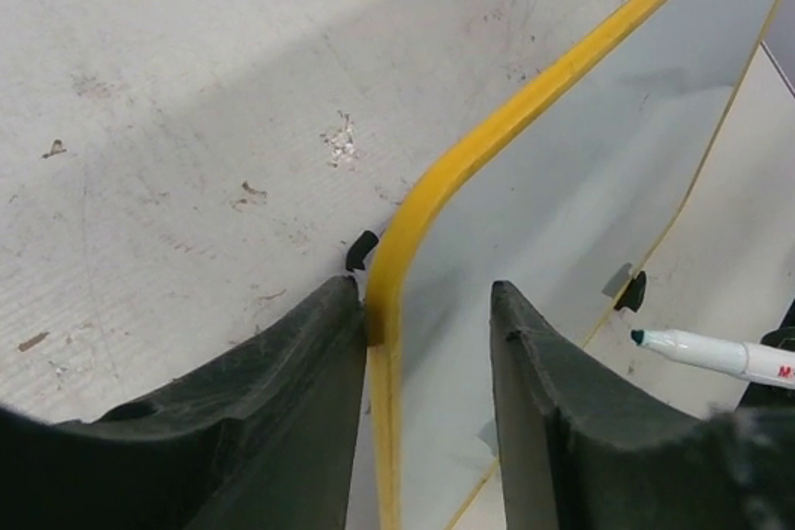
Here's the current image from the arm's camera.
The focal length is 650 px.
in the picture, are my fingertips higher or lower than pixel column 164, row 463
higher
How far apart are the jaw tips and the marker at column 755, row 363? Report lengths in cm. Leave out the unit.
9
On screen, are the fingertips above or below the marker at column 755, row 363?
above
